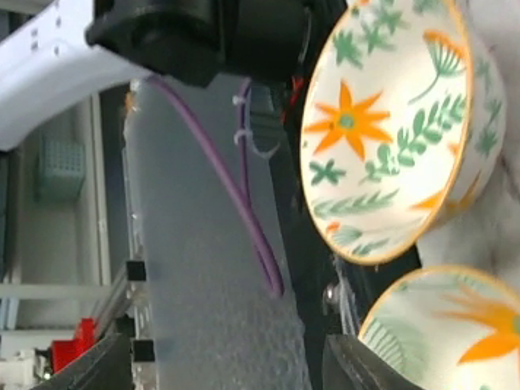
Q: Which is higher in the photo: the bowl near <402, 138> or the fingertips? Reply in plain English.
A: In the photo, the bowl near <402, 138> appears higher than the fingertips.
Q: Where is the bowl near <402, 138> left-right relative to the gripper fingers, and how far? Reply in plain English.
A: In the left-right direction, the bowl near <402, 138> is displaced from the claw by 8.7 cm to the right.
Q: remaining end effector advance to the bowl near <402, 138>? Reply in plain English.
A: The forward offset of the bowl near <402, 138> from the gripper's fingertips along the approach axis is 16.4 cm.
